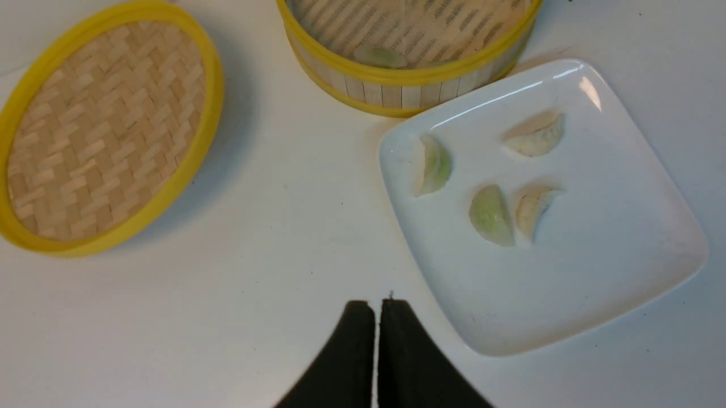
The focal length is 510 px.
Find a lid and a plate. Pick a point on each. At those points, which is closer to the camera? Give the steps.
Lid: at (109, 117), depth ≈ 51.0 cm
Plate: at (523, 295), depth ≈ 44.3 cm
Comparison: 44.3 < 51.0
Closer: plate
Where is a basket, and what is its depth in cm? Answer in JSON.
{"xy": [389, 92], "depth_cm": 47.0}
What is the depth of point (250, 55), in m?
0.543
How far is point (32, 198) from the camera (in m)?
0.486
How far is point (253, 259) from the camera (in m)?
0.474
